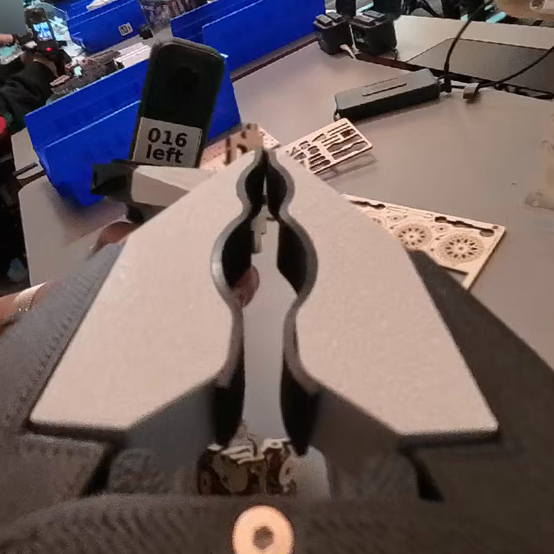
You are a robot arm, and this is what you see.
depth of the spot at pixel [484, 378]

about 0.074 metres

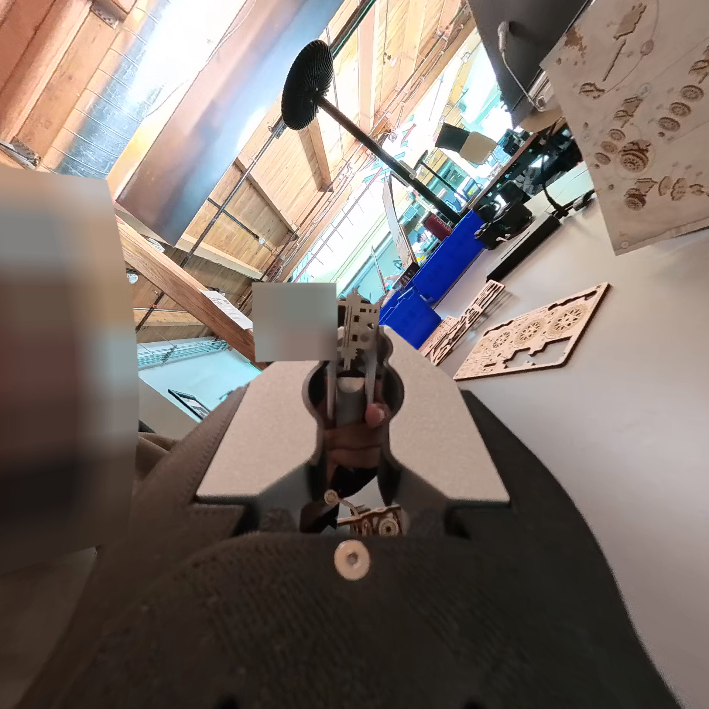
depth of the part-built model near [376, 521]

about 0.201 metres

